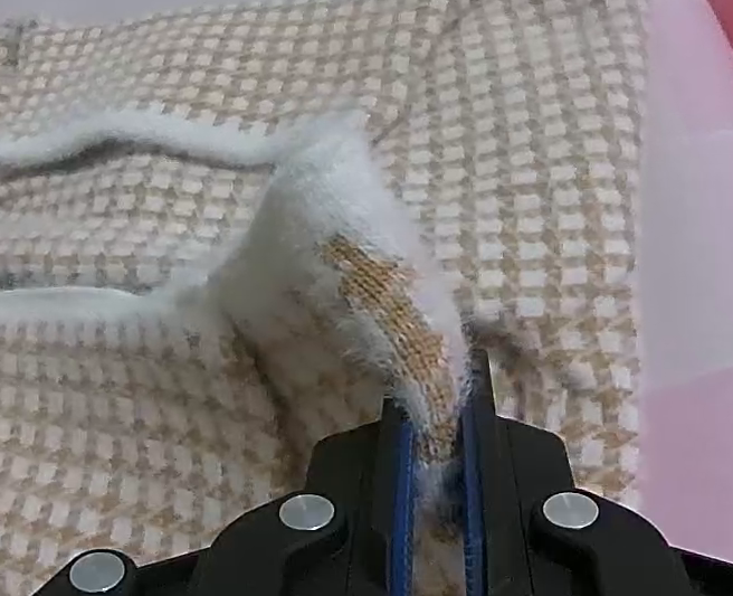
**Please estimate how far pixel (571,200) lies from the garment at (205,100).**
15.2 cm

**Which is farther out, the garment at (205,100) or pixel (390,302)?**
The garment at (205,100)

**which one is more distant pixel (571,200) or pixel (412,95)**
Pixel (412,95)

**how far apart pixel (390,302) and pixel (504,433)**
3.0 cm

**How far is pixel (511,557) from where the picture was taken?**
7.8 cm

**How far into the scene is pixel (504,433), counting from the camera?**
10.0 cm

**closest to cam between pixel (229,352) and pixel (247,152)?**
Pixel (229,352)

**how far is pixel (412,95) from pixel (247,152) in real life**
6.6 cm

